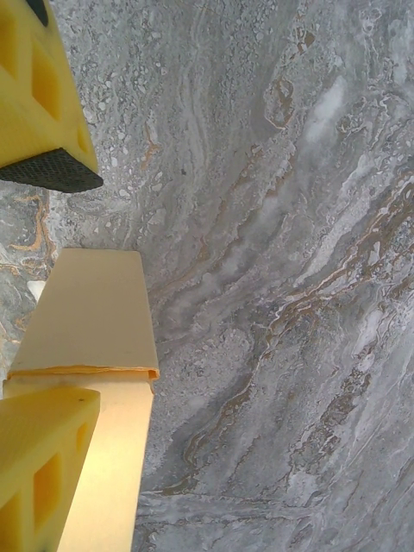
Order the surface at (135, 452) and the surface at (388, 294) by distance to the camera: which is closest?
The surface at (135, 452)
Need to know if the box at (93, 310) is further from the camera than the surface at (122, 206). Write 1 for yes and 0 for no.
0
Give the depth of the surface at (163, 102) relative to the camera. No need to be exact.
16 cm
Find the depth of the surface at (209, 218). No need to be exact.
19 cm
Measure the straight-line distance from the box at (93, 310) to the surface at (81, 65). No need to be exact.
11 cm
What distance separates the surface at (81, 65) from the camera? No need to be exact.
15 cm
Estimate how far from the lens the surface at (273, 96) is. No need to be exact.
17 cm
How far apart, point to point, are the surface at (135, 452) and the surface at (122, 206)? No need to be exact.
12 cm
